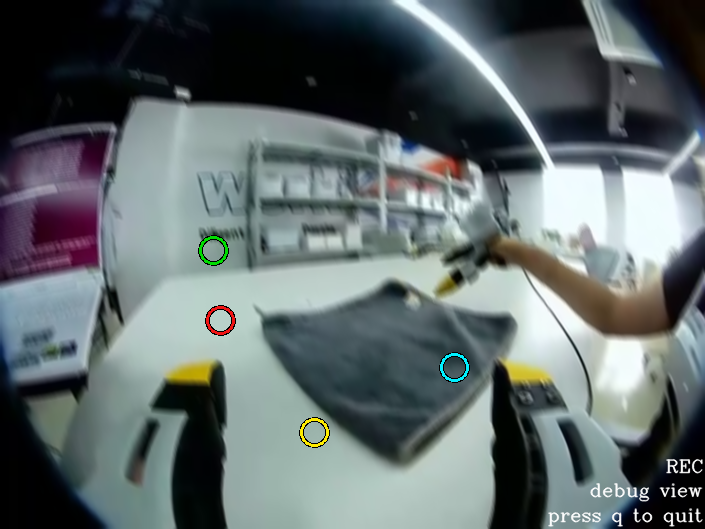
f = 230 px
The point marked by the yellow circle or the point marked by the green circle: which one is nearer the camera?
The point marked by the yellow circle sits closer.
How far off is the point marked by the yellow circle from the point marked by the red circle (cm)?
Just about 36.0 cm.
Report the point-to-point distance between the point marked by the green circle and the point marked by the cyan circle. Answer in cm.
Estimated: 267.1 cm.
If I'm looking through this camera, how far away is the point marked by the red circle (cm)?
Approximately 42.8 cm.
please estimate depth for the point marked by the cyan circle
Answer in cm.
I'd say 26.7 cm.
